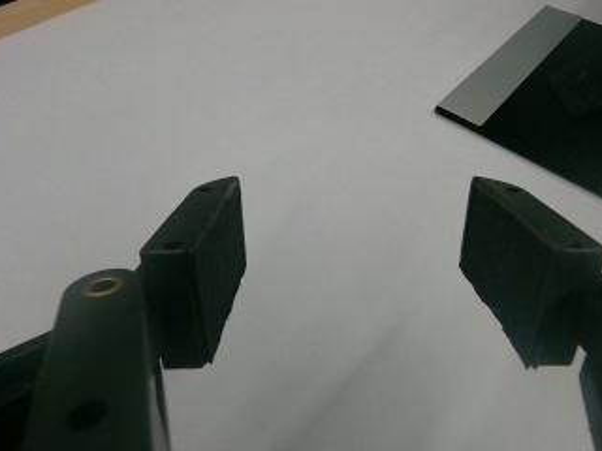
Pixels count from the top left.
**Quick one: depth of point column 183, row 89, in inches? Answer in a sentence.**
The range from the camera to point column 183, row 89 is 10.2 in.

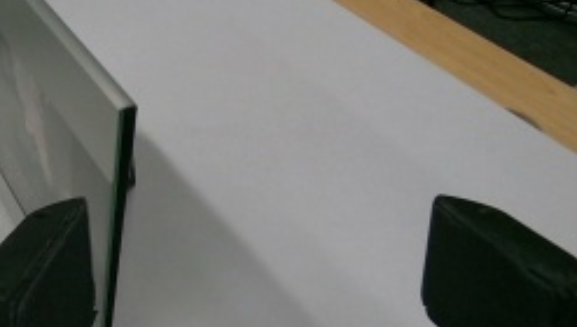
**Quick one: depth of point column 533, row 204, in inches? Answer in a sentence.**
The range from the camera to point column 533, row 204 is 13.4 in.

